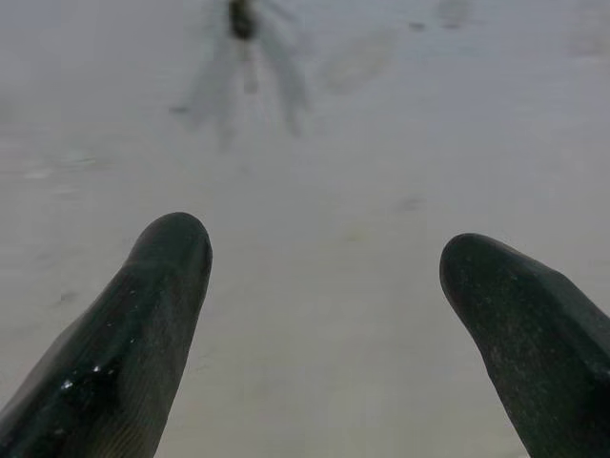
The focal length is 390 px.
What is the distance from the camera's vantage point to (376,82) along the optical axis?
437 mm

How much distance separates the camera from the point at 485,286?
86 millimetres

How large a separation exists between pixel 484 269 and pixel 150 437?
75 millimetres

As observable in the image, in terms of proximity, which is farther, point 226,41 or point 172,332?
point 226,41

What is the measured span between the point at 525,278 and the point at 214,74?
1.277ft

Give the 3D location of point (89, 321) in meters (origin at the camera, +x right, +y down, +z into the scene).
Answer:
(-0.036, 0.015, 0.063)

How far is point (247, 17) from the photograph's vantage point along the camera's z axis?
1.254 feet

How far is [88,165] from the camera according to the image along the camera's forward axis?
41.2 centimetres

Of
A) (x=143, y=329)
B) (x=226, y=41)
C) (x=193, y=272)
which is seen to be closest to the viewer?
(x=143, y=329)

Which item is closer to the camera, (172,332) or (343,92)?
(172,332)

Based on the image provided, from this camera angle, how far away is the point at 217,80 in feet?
1.319

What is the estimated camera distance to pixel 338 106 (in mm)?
440

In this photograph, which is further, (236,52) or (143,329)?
(236,52)

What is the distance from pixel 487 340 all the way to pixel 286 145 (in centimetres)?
38.6

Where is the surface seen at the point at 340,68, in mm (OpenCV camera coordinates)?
(36, -176, 423)

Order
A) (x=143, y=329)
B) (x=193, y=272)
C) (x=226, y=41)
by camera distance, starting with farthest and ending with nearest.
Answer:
(x=226, y=41)
(x=193, y=272)
(x=143, y=329)

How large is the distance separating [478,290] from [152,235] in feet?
0.247

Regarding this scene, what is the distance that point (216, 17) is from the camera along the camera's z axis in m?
0.377

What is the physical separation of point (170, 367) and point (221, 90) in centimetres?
37.9

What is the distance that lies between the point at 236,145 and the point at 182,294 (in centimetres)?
37.4

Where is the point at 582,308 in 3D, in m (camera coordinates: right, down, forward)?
(0.048, 0.014, 0.067)

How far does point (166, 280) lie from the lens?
7.3 centimetres

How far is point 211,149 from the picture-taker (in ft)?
1.411
